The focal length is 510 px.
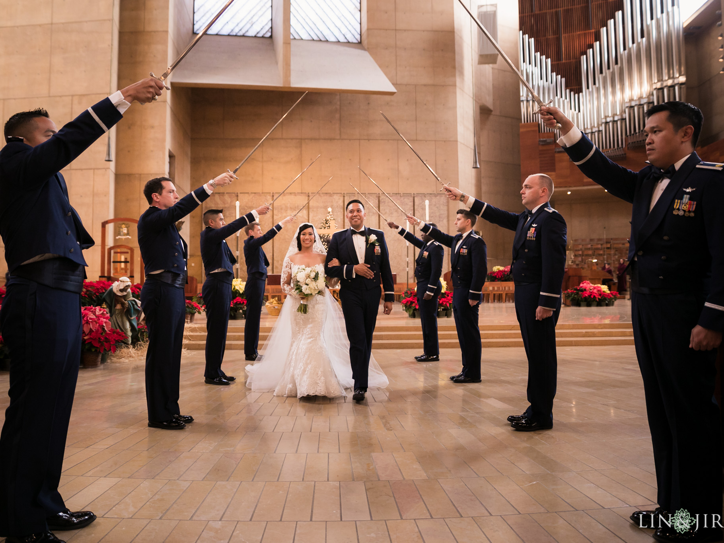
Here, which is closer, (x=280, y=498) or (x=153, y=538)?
(x=153, y=538)

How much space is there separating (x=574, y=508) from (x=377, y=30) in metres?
19.1

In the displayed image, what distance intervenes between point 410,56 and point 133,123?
1015 cm

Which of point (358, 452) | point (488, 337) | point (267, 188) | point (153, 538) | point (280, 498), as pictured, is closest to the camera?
point (153, 538)

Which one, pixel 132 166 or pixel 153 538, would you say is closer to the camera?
pixel 153 538

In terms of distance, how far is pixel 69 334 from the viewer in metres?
2.32

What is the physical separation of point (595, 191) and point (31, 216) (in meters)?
21.3

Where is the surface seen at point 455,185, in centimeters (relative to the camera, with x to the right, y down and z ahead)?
(344, -317, 1879)

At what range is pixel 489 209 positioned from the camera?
437 centimetres

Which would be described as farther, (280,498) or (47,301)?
(280,498)

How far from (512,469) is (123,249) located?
13605mm

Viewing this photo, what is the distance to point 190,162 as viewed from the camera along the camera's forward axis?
1857 centimetres

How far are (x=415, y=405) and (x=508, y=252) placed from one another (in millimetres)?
18000

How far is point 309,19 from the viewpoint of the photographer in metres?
18.7

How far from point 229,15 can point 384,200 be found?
865 cm

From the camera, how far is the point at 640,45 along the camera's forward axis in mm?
19180

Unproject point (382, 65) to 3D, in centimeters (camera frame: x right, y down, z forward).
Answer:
(76, -759, 1877)

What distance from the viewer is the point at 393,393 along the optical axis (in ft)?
17.6

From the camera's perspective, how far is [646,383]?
243cm

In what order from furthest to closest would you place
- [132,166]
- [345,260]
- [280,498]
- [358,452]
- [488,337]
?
[132,166] > [488,337] > [345,260] > [358,452] > [280,498]

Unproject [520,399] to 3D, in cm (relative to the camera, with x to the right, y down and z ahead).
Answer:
(156, 127, 507)

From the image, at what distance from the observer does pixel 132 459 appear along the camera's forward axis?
10.7 feet

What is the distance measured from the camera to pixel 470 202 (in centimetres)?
427
